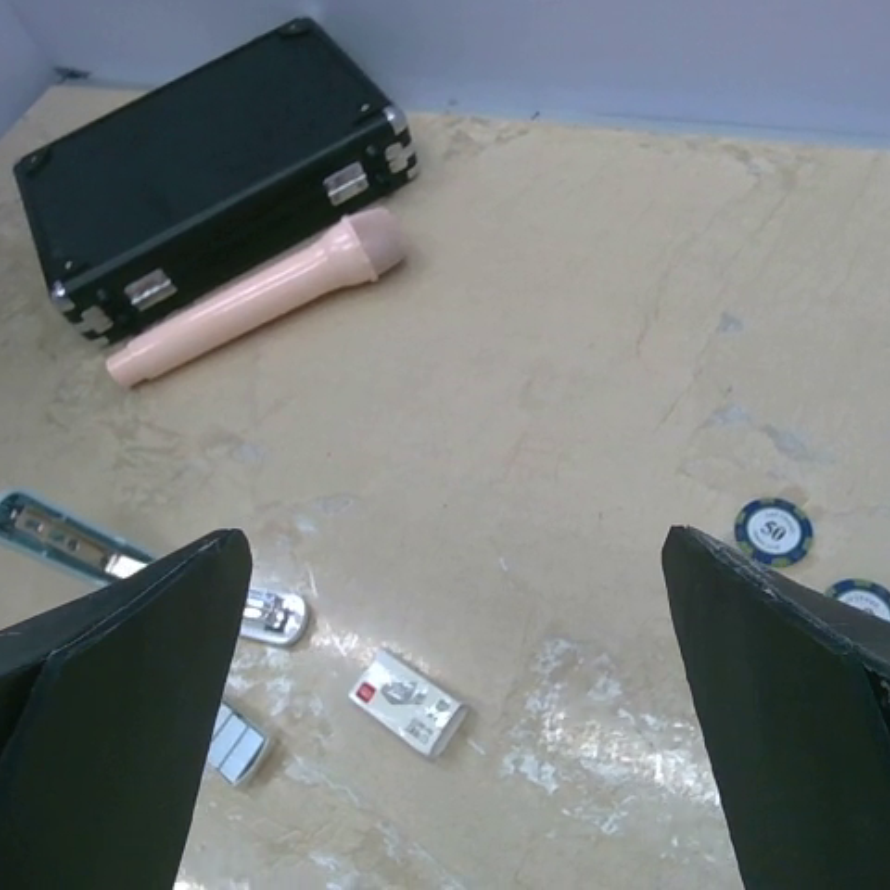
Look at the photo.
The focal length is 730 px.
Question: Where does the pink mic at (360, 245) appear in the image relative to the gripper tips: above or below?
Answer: Above

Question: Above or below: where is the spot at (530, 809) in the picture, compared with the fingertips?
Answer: Below

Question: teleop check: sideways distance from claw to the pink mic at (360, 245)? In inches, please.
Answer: 2.7 in left

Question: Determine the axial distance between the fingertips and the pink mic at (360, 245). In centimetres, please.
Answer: Approx. 35.8 cm

